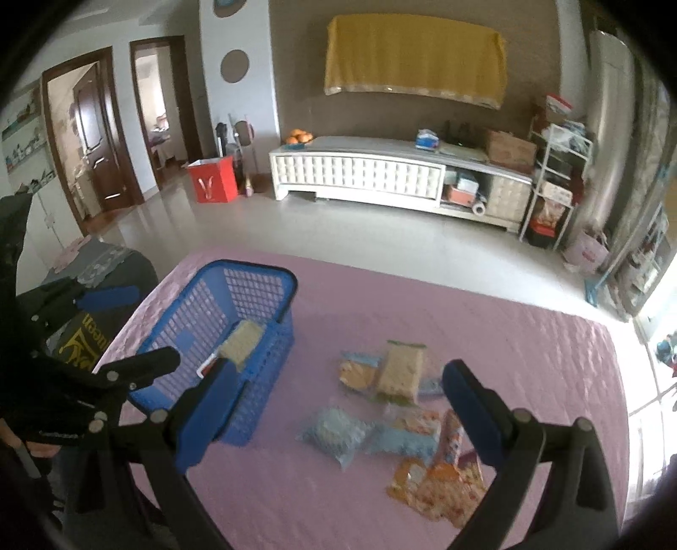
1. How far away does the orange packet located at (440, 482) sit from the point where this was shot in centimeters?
22.9 centimeters
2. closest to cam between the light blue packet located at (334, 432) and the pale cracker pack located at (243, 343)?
the light blue packet
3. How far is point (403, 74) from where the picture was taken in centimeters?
112.3 centimeters
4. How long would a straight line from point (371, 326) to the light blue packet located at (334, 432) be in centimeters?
19.5 centimeters
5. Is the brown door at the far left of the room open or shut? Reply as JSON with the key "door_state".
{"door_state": "open"}
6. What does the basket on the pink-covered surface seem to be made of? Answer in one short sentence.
It seems to be made of plastic.
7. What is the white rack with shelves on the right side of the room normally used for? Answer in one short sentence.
It is normally used for storing household items on its shelves.
